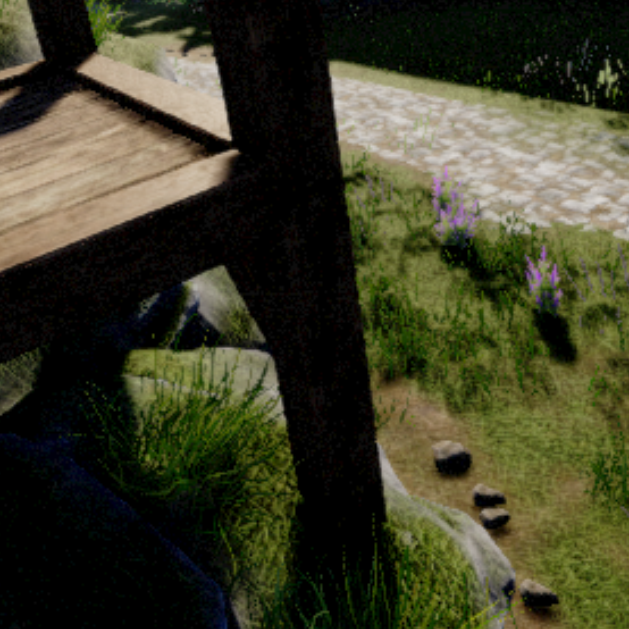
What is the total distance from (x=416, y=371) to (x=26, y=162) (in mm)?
5271

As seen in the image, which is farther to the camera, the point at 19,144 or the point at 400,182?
the point at 400,182

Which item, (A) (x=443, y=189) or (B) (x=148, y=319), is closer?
(B) (x=148, y=319)

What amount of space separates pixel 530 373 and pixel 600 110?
7774mm

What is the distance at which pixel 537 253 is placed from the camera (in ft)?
29.3

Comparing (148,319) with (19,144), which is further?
(148,319)

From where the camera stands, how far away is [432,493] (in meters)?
6.69

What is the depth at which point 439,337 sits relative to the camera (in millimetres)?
8391

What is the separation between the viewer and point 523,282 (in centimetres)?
904

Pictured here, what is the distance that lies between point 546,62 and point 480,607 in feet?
48.9

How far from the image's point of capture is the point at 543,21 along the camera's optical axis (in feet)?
63.3

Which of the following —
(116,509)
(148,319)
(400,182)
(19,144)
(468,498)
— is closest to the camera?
(116,509)

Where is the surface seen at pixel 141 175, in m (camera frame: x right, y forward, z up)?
(-0.79, 3.21, 0.65)

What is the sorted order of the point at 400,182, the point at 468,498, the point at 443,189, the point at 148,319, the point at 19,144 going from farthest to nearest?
the point at 400,182, the point at 443,189, the point at 468,498, the point at 148,319, the point at 19,144

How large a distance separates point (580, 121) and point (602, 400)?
7447 millimetres

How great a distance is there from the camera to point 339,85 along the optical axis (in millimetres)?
16817

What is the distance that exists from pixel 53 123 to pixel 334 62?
1609cm

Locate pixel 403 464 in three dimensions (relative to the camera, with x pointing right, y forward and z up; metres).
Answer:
(0.75, 6.98, -1.25)

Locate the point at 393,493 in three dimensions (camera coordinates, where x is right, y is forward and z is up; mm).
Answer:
(429, 4503, -969)

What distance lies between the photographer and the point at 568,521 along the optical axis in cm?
634

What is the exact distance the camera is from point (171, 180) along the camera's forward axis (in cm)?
286

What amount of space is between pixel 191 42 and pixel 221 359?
20.4m

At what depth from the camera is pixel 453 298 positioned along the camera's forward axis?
352 inches
